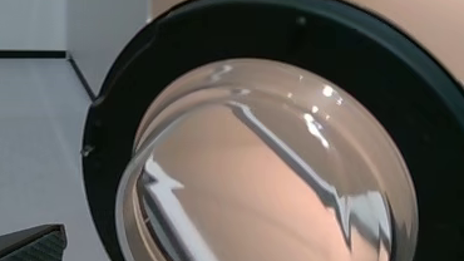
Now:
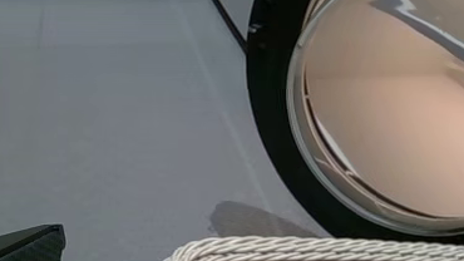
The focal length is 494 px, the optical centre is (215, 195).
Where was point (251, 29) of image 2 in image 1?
[84, 152]
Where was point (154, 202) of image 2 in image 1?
out of view
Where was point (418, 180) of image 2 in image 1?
out of view
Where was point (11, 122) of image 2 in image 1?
out of view
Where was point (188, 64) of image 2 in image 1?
[47, 140]
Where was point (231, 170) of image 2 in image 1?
[91, 255]
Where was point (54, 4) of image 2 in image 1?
out of view
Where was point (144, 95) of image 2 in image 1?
out of view
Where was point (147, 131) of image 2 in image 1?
[0, 218]
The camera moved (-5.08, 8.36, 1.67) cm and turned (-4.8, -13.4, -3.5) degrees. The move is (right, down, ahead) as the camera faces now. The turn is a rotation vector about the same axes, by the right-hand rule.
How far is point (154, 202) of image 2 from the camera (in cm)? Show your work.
In image 1: out of view, so can't triangulate
Depth ≈ 95.2 cm
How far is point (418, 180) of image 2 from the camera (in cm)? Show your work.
In image 1: out of view, so can't triangulate
Depth ≈ 47.2 cm
